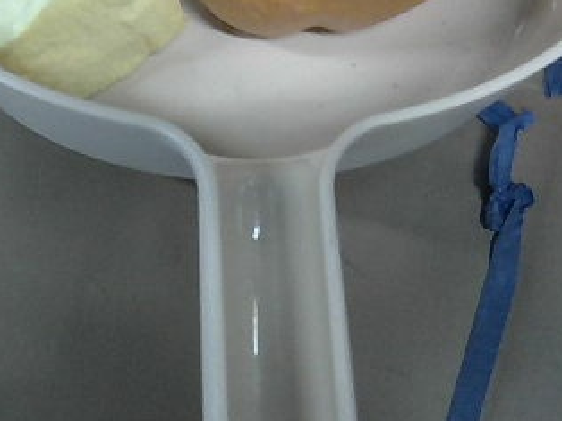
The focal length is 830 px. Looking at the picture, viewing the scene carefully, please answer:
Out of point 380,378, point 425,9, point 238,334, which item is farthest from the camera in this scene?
point 380,378

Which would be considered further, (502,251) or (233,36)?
(502,251)

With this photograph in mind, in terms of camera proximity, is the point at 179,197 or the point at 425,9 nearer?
the point at 425,9

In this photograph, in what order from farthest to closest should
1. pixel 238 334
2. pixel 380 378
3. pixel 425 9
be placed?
pixel 380 378 → pixel 425 9 → pixel 238 334

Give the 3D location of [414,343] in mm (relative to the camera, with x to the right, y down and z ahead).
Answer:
(43, 43, 272)

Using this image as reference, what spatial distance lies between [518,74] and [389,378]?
4.16 inches

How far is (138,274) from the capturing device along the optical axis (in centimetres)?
27.1

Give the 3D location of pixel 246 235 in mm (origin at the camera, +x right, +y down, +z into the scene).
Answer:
(-8, 5, 179)

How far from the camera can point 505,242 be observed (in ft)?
0.914

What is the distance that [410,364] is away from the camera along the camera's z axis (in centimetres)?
27.1

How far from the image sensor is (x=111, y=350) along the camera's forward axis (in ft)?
0.875

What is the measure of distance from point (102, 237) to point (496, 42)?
136 millimetres

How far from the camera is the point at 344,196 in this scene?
0.278 meters

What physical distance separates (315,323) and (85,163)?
5.42 inches

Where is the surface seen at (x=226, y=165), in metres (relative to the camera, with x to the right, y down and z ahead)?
(-0.012, -0.010, 0.182)

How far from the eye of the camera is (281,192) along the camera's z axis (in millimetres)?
182

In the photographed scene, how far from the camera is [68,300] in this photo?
26.8 centimetres

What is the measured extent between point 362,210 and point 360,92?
0.051m

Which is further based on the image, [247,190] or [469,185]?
[469,185]

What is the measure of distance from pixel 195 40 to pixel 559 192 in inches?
5.12

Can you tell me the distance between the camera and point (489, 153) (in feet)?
0.929

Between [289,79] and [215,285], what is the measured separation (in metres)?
0.099

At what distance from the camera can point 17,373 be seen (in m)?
0.264
